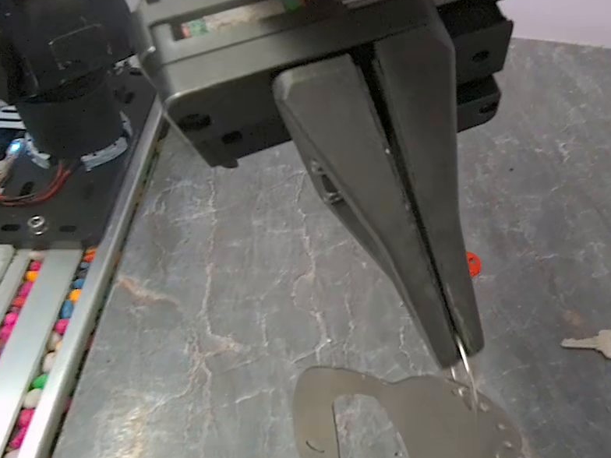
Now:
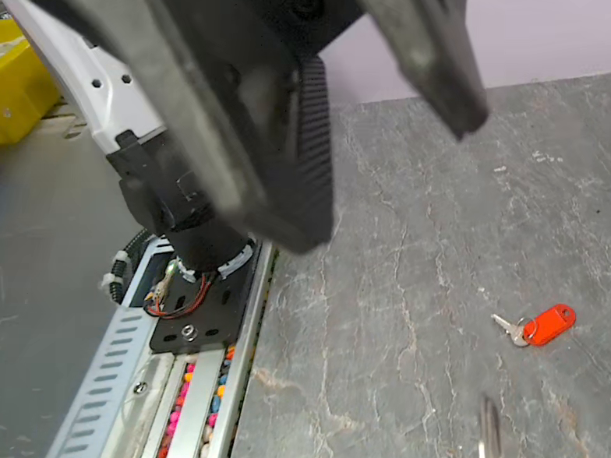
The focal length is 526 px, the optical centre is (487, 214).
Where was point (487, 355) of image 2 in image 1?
[390, 292]
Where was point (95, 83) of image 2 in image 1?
out of view
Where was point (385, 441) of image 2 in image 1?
[272, 366]
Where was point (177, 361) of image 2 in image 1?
[18, 256]
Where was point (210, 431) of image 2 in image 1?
[57, 339]
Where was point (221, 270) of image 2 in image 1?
[86, 160]
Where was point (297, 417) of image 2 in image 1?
[170, 333]
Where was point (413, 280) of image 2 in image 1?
[316, 207]
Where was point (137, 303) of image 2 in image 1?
out of view
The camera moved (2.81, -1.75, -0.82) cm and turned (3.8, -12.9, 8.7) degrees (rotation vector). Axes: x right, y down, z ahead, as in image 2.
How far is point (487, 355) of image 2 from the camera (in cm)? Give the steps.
In image 1: (390, 292)
Lens distortion: small, but non-square pixels can throw off triangulation
Estimated depth ≈ 42.1 cm
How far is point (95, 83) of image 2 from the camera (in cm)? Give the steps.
In image 1: out of view, so can't triangulate
Estimated depth ≈ 37.7 cm
